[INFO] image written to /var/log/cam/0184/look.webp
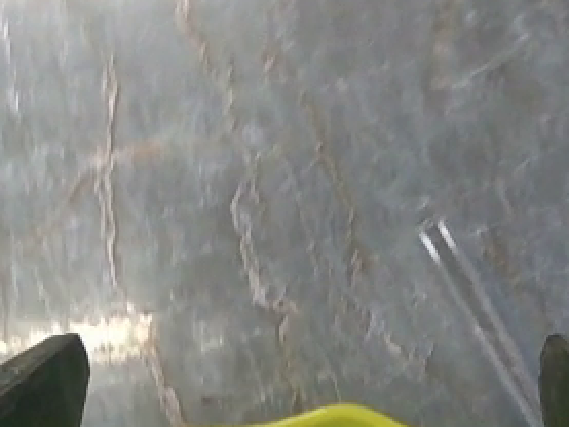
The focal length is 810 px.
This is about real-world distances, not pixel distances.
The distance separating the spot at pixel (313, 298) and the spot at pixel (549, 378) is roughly 108 mm.
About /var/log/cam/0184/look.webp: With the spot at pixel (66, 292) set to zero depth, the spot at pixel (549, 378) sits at -101 mm.
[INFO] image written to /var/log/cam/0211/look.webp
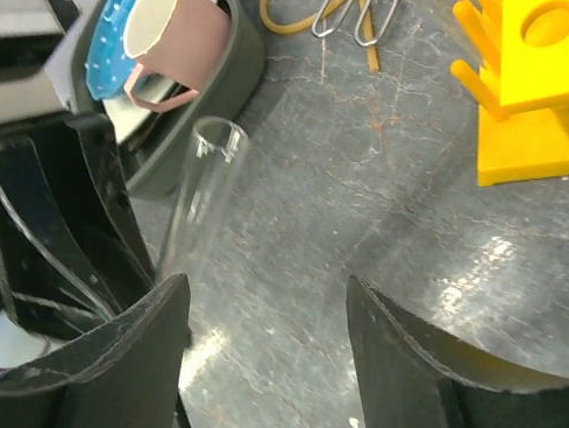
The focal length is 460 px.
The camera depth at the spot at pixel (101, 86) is 575 mm.
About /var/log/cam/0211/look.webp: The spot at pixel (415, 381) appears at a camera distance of 81 mm.
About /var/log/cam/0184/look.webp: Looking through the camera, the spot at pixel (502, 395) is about 244 mm away.
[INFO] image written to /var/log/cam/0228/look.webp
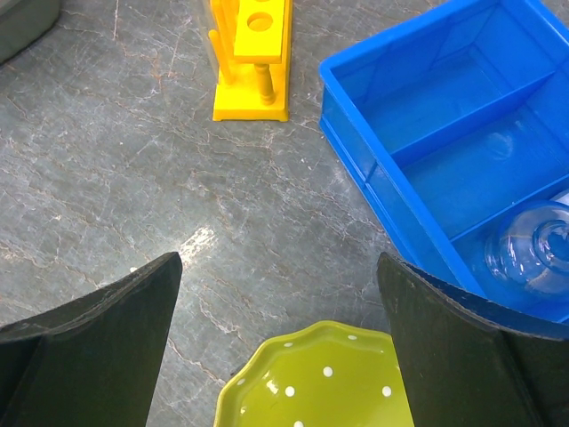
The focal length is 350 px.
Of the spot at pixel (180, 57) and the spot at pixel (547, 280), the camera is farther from the spot at pixel (180, 57).
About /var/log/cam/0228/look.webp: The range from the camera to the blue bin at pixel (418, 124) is 354 mm.
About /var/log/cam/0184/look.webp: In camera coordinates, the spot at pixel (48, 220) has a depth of 245 mm.
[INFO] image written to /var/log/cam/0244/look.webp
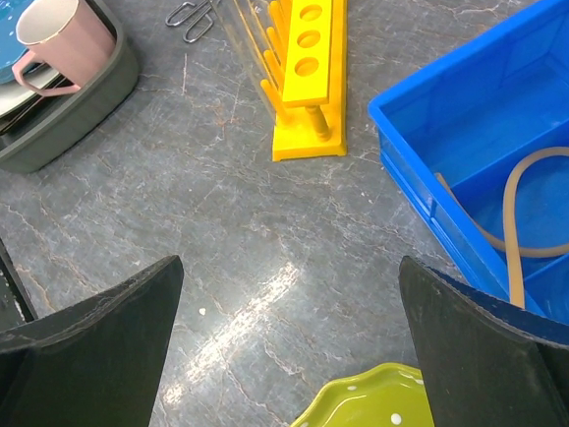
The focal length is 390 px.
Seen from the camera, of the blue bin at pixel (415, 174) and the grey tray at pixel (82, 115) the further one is the grey tray.
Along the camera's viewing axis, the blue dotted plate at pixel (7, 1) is 587 mm out.
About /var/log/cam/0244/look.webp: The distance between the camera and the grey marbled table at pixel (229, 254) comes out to 391 mm.
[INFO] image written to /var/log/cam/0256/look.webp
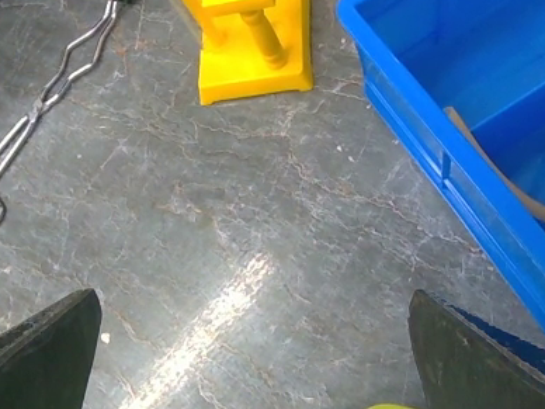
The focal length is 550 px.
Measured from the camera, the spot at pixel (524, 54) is 335 mm away.
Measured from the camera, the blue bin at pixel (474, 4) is 332 mm away.
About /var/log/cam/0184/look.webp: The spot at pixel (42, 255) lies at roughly 245 mm from the camera.
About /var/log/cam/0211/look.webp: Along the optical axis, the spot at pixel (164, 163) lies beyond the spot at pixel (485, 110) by 163 mm.
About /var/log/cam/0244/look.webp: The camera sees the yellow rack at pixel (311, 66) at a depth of 336 mm.
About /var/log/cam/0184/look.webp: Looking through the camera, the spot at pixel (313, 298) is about 244 mm away.
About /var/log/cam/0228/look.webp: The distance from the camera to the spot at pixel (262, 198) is 340 mm.
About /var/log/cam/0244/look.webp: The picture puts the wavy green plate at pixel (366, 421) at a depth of 294 mm.
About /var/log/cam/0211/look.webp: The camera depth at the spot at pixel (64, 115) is 222 mm.
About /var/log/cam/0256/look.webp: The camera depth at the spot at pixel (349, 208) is 336 mm.
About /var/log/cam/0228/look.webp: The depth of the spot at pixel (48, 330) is 72 mm.
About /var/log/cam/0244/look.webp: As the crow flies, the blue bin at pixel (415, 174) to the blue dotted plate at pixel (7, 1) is 665 mm.
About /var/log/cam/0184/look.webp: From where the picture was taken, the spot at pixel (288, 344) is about 244 mm away.
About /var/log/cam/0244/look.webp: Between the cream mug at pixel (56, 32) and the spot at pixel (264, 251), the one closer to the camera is the spot at pixel (264, 251).
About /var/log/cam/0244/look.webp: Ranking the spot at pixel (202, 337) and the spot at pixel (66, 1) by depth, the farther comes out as the spot at pixel (66, 1).
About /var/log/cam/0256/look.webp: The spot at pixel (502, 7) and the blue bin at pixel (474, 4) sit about 27 mm from each other.
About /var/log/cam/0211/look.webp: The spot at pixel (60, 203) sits 220 mm from the camera.
